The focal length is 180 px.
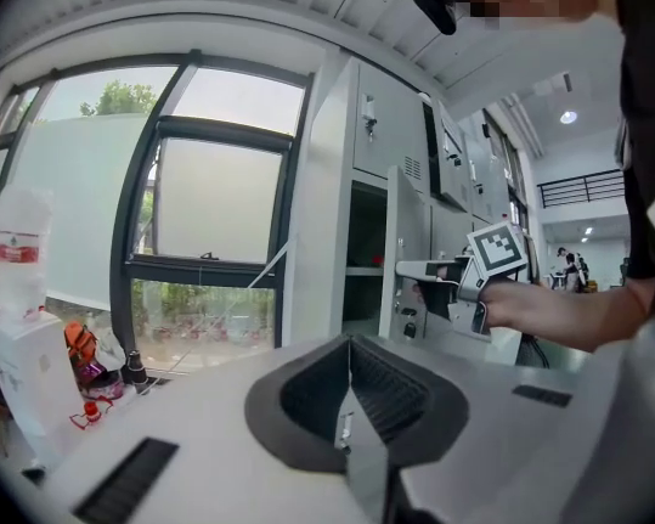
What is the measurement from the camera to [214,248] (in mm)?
1055

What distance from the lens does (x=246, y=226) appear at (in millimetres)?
1092

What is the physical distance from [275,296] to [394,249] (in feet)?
2.747

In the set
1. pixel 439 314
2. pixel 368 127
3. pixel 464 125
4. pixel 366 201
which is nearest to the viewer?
pixel 439 314

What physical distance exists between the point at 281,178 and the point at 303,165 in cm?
19.8

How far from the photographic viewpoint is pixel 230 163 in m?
1.010

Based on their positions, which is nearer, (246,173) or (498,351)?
(498,351)

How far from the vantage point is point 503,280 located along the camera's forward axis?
18.7 centimetres

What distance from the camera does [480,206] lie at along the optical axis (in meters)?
0.648

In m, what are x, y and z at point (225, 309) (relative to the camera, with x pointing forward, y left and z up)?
(0.978, 0.576, -0.273)

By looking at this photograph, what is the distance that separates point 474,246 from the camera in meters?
0.203

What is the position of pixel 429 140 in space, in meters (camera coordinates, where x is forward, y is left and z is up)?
(0.515, -0.363, 0.436)

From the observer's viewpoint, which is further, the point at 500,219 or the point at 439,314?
the point at 500,219

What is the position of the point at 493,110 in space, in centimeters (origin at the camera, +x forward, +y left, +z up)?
(231.9, -372.2, 338.8)

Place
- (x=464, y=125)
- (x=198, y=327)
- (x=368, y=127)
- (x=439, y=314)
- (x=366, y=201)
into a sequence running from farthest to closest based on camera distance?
(x=464, y=125), (x=198, y=327), (x=366, y=201), (x=368, y=127), (x=439, y=314)

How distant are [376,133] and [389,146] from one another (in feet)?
0.178

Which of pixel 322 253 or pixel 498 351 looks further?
pixel 498 351

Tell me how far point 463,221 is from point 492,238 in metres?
0.505

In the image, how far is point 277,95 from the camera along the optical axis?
103.5 cm

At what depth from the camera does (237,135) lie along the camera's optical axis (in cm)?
93.4

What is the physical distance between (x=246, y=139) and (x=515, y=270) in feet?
4.449

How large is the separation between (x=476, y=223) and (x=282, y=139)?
46.43 inches

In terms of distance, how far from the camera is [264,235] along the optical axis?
1.129 meters
